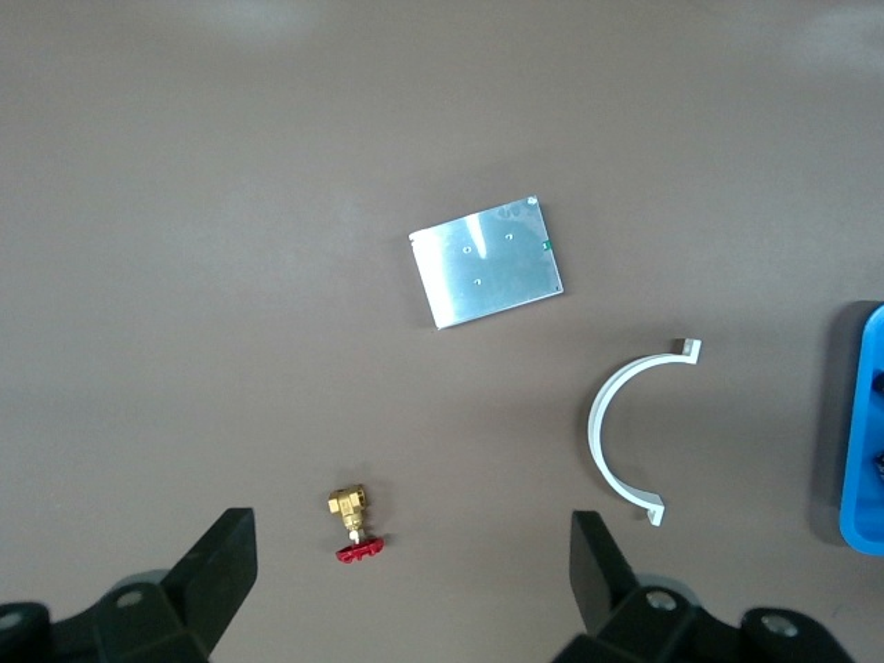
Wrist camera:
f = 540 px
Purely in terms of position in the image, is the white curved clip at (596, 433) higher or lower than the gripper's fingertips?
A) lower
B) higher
B)
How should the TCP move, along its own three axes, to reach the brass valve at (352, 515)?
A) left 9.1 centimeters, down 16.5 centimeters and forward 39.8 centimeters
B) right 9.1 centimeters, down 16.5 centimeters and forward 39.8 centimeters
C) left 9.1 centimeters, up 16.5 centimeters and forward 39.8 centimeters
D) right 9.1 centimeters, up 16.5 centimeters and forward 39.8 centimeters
A)
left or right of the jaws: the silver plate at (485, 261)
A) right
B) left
A)
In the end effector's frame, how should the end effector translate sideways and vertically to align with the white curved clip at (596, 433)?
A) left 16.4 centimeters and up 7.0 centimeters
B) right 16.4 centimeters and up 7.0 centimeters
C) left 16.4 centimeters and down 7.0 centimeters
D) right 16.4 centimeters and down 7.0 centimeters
D)
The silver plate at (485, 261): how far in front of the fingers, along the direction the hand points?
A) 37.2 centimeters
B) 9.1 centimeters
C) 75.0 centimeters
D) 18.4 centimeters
A)
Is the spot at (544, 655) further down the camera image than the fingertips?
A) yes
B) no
A)
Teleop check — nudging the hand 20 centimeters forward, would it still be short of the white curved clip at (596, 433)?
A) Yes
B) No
A)
